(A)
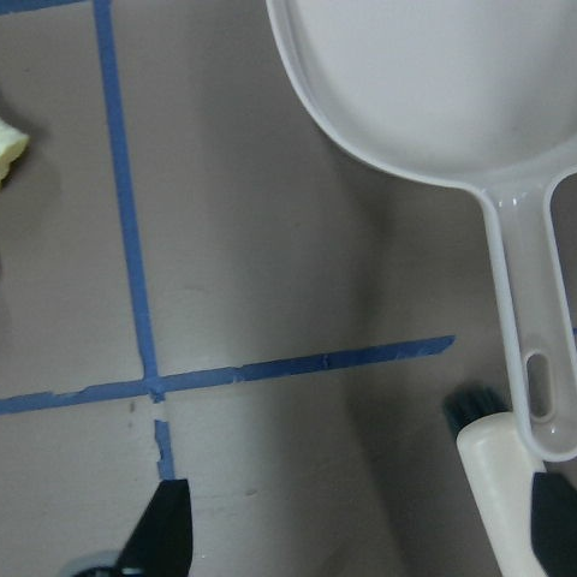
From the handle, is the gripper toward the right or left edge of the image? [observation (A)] left
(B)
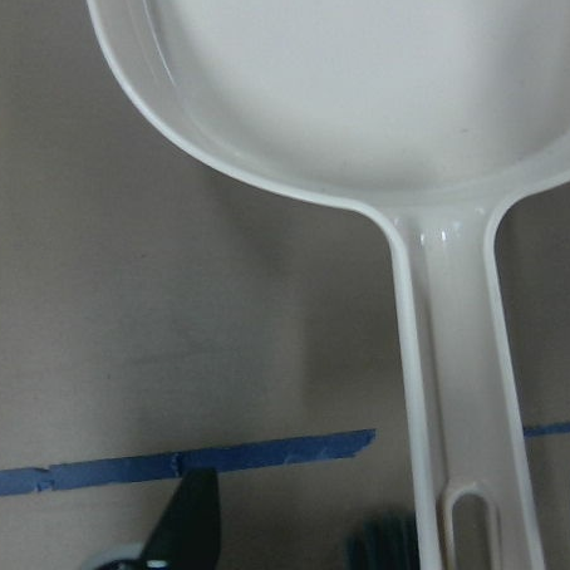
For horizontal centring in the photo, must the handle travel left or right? left
